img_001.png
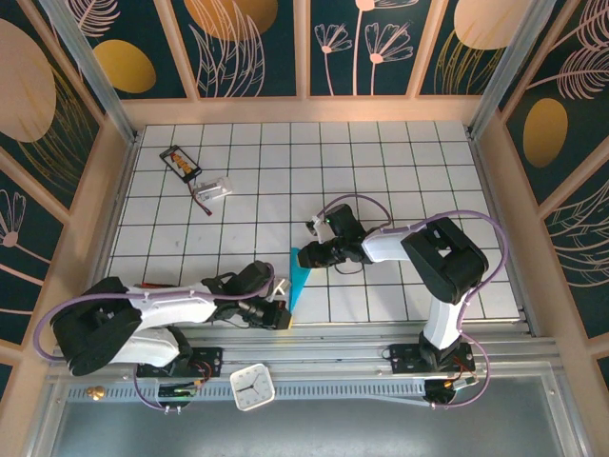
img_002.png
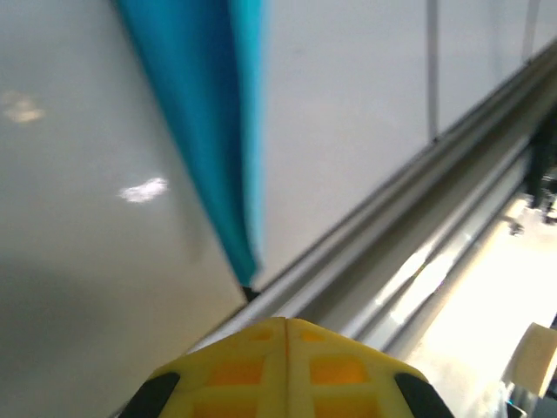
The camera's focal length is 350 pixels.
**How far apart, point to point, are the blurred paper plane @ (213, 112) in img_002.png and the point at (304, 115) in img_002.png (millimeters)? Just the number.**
29

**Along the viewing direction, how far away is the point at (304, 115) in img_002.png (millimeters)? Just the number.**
92

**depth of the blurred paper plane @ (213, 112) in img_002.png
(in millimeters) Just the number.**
73

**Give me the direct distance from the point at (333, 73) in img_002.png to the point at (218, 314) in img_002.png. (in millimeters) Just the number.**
73

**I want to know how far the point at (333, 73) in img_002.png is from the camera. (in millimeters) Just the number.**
95

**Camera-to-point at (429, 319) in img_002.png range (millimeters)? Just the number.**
202

